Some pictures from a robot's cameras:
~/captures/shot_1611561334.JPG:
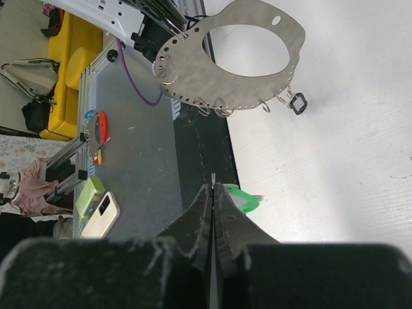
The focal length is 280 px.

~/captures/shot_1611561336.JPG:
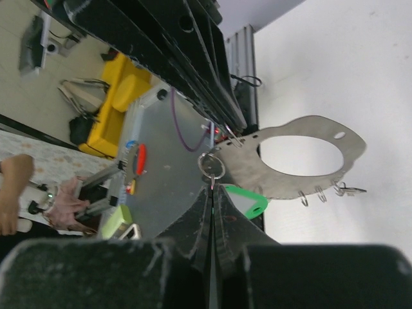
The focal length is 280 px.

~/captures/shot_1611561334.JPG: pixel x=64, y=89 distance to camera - 236 cm
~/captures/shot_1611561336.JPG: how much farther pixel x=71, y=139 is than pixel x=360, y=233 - 221 cm
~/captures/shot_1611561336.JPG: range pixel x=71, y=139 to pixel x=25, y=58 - 202 cm
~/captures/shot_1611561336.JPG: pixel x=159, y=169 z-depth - 77 cm
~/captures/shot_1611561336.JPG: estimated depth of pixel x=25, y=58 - 71 cm
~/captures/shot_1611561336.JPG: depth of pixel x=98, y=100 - 263 cm
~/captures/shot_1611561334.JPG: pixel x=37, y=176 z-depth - 95 cm
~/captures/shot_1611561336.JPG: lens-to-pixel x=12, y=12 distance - 249 cm
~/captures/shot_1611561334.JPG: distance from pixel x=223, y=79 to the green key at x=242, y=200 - 14 cm
